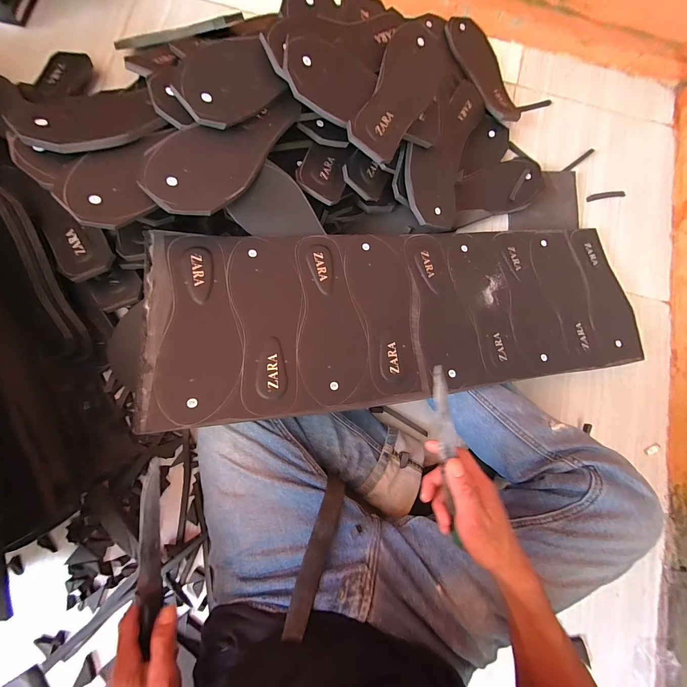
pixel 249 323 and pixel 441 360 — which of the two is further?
pixel 441 360

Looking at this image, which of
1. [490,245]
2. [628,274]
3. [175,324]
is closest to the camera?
[175,324]

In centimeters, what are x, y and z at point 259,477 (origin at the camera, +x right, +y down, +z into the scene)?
(-10.7, 17.1, 38.8)

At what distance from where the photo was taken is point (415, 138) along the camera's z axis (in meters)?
0.50

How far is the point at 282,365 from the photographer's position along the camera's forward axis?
1.318 feet

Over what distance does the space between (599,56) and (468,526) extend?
985mm

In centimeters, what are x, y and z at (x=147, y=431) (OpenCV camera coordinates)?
(-21.6, 9.7, 33.7)

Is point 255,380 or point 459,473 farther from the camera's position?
point 255,380

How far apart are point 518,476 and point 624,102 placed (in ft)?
2.73

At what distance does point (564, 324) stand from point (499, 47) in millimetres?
613

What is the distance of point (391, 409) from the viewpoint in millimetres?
538

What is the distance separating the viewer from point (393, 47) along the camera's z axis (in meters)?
0.47

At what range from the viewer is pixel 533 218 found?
589 mm

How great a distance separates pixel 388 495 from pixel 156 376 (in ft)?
1.18

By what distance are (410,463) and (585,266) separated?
0.48m

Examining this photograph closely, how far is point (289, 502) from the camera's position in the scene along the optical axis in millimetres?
392

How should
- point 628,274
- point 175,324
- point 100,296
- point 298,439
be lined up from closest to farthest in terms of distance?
point 175,324 < point 298,439 < point 100,296 < point 628,274

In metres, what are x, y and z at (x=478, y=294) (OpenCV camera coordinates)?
(0.222, -0.081, 0.503)

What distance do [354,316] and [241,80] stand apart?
34.8cm

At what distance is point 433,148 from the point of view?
0.51 meters

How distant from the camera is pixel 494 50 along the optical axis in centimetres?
64.8

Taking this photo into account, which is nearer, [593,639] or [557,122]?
[593,639]

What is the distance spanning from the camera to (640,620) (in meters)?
0.52
